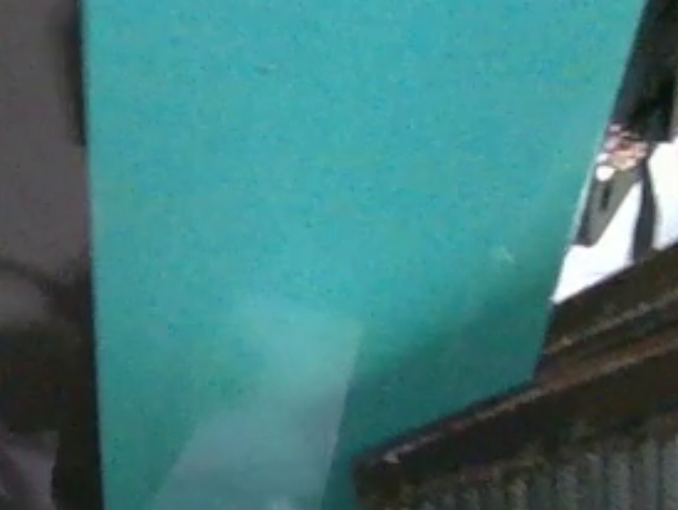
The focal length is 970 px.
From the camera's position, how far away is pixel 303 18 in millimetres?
62

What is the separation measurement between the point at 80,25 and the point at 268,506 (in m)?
0.047

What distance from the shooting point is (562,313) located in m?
0.083

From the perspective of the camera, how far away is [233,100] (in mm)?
65

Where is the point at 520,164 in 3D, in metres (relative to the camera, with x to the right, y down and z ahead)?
(0.012, -0.006, 0.067)

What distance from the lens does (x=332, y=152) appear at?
67 millimetres

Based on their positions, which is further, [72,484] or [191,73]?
[72,484]

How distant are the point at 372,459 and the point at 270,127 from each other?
0.030 meters

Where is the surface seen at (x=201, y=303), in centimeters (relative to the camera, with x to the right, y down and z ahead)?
(-1.1, 0.4, 7.5)

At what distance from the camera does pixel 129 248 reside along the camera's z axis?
7.2 centimetres

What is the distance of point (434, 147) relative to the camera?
67mm

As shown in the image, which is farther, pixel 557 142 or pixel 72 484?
pixel 72 484

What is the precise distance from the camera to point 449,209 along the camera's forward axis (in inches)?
2.72

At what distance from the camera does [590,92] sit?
2.53 inches

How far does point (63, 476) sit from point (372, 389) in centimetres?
3.1

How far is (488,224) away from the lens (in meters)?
0.070

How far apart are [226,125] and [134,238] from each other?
0.040ft

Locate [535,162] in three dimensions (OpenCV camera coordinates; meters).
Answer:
(0.013, -0.006, 0.067)
